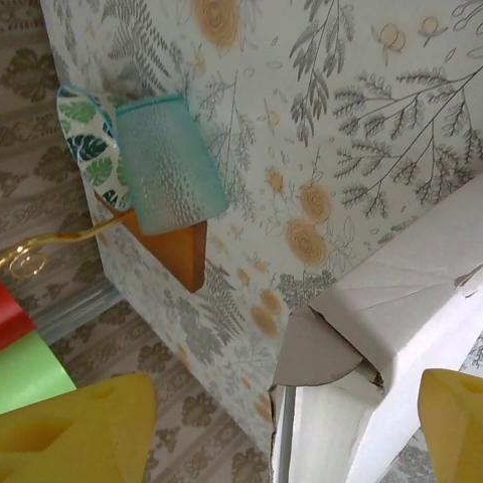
Between saying the leaf-pattern bowl at (86, 113) is on the photo's right and saying it is on the photo's left, which is the mistake, the second or the first? the first
To push the paper box at (413, 307) off the farther of the photo's left and right edges, which side of it do I poke, left or right? right
